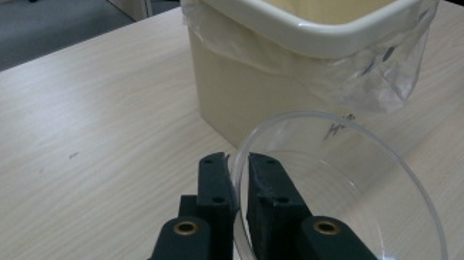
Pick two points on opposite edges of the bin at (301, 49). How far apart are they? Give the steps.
Actual span: about 18.5 cm
Edge pixels: (194, 67), (419, 67)
Apparent span = 419 - 194 = 225 px
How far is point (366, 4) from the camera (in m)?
0.279
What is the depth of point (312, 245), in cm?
6.5
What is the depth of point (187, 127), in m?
0.331
